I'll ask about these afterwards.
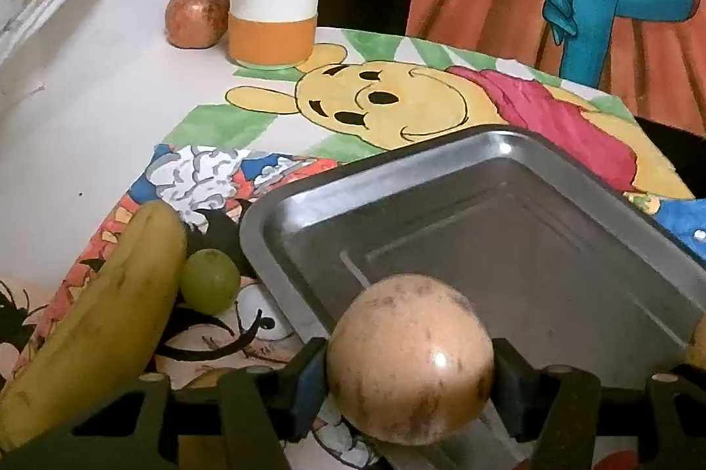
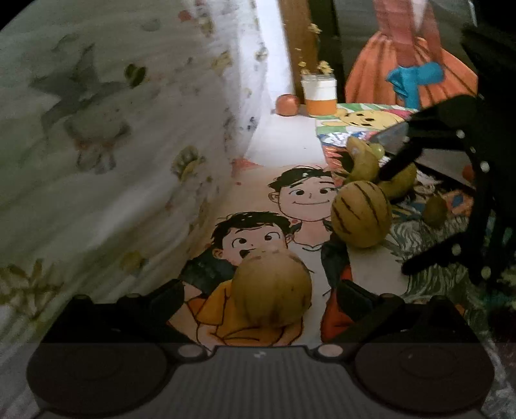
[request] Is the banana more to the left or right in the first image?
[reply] left
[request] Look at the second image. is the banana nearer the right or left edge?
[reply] right
